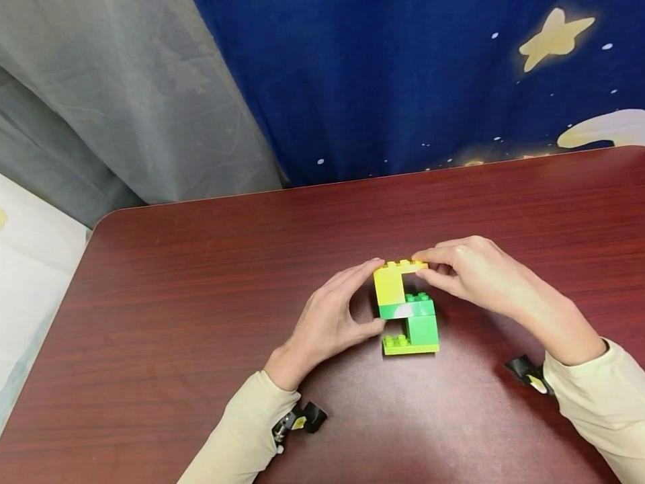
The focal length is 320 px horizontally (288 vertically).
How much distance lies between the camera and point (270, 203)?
57.1 cm

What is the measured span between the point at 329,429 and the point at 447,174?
464 mm

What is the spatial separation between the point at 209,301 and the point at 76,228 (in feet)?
1.15

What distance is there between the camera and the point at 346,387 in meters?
0.38

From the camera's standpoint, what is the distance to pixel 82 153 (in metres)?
0.58

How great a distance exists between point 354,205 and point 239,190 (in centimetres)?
21.3

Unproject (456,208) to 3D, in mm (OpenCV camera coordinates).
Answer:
(214, -59, 502)

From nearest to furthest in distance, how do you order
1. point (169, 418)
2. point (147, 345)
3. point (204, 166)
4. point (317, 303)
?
point (317, 303) → point (169, 418) → point (147, 345) → point (204, 166)

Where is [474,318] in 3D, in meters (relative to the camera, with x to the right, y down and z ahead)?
(0.195, 0.109, 0.405)

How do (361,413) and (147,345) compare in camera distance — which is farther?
(147,345)

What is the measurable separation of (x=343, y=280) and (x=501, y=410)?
0.23m

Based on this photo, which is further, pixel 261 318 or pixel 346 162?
pixel 346 162

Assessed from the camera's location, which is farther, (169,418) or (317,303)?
(169,418)

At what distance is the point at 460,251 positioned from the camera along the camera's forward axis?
0.30 metres

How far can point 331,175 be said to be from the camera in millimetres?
565

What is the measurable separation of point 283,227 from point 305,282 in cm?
12.2

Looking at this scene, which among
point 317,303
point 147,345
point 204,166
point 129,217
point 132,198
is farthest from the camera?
point 132,198

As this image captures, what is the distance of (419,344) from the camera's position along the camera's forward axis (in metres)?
0.37

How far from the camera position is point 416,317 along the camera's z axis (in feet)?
1.21

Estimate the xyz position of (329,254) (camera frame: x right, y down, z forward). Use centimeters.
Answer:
(1.1, 2.1, 49.1)

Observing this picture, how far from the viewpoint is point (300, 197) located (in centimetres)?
56.7

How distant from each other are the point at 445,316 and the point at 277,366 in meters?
0.23

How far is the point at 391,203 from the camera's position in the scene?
0.53m
